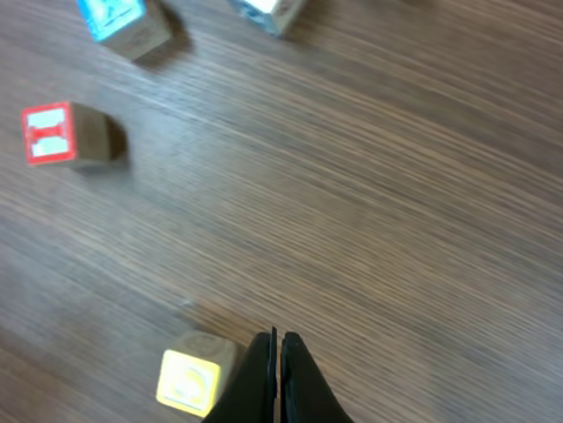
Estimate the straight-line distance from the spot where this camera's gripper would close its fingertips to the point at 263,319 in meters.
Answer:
0.12

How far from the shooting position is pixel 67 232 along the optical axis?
0.23m

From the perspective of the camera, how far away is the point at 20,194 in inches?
9.25

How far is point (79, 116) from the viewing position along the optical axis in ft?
0.65

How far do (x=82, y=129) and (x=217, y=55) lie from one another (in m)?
0.08

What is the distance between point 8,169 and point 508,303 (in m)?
0.30

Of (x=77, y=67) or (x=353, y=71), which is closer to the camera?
(x=353, y=71)

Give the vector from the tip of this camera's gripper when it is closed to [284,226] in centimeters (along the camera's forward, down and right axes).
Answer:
(11.2, -2.7, 0.3)

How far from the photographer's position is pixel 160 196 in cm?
21.9

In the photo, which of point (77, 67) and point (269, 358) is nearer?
point (269, 358)

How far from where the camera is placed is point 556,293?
0.19 meters

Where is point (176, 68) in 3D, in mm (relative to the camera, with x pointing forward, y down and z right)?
(212, -80, -59)

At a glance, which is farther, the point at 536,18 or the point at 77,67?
the point at 77,67

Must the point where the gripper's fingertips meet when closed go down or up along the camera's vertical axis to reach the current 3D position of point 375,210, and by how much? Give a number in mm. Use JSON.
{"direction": "up", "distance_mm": 35}

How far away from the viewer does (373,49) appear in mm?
193

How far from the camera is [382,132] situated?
0.20m

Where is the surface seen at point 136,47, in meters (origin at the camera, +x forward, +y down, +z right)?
(0.205, -0.089, -0.079)

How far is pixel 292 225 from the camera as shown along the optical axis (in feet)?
0.68

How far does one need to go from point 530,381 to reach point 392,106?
0.15 meters

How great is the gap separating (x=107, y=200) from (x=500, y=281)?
0.22 meters

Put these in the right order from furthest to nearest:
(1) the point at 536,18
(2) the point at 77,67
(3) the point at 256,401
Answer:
(2) the point at 77,67
(1) the point at 536,18
(3) the point at 256,401

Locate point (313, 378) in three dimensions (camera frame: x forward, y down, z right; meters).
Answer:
(0.068, 0.030, 0.006)

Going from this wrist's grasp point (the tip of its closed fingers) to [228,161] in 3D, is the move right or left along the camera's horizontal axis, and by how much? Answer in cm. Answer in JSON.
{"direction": "left", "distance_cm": 2.8}

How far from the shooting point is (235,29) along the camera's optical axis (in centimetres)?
20.5

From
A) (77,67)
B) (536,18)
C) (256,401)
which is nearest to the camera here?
(256,401)

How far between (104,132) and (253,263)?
11.6 centimetres

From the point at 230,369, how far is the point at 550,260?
17.1 cm
